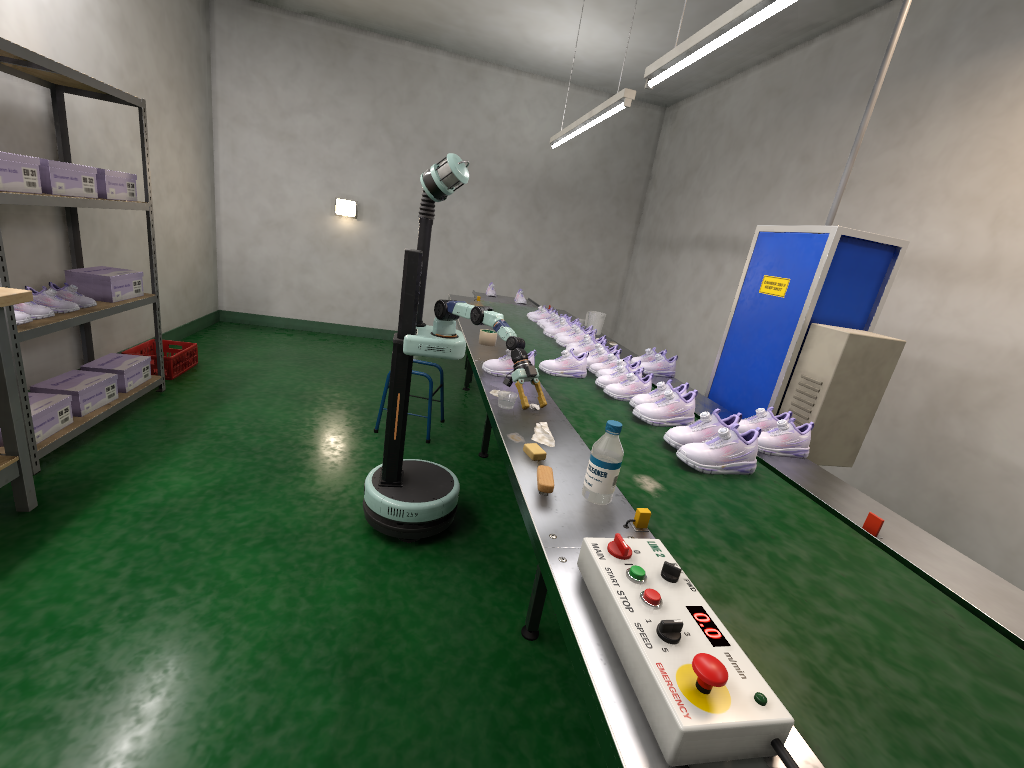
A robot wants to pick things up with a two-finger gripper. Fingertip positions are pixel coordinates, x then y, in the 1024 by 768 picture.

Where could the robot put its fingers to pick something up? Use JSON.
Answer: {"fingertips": [[606, 539], [630, 562]]}

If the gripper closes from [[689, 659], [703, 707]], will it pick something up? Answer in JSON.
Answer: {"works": true}

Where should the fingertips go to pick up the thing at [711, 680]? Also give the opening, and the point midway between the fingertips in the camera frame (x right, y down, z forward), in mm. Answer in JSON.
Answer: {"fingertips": [[679, 667], [730, 700]], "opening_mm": 60, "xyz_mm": [228, 355, 542]}

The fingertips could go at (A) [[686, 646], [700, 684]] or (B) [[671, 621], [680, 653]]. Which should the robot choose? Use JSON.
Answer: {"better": "B", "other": "misses"}

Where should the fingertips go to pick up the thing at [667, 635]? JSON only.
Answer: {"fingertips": [[654, 620], [673, 648]]}

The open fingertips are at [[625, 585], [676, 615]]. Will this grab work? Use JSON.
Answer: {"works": true}

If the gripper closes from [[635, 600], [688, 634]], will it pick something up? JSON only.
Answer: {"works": false, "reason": "slips"}

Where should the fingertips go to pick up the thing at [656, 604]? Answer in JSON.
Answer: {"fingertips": [[632, 592], [669, 609]]}

